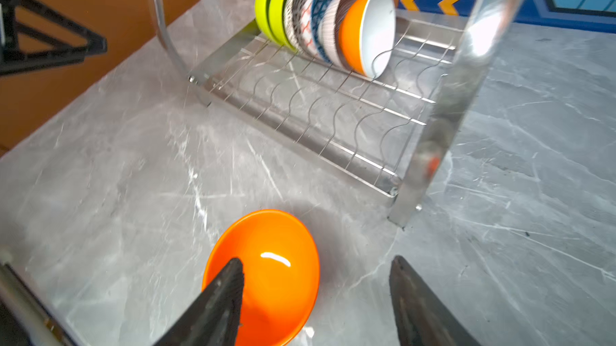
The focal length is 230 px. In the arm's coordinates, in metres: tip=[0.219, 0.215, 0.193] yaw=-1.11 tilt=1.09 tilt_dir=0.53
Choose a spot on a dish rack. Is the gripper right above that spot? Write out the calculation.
Dish rack: at (378, 128)
Going straight down, the gripper lands at: (339, 296)
Offset right in the image ≈ 0.071 m
Offset up in the image ≈ 0.204 m
Image right, in the arm's axes = (cos(yaw), sin(yaw)) = (cos(-1.11), sin(-1.11)) = (0.445, -0.896)
Image up, in the arm's axes = (-sin(yaw), cos(yaw)) = (0.896, 0.445)
Move = offset right · image right + offset up · image up = 0.071 · (0.445, -0.896) + 0.204 · (0.896, 0.445) = (0.214, 0.027) m
New position = tip + move = (0.219, 0.215) + (0.214, 0.027) = (0.433, 0.242) m
Distance to move = √(0.214² + 0.027²) = 0.216 m
Lined up (within 0.02 m)? 0.216 ≥ 0.02, so no
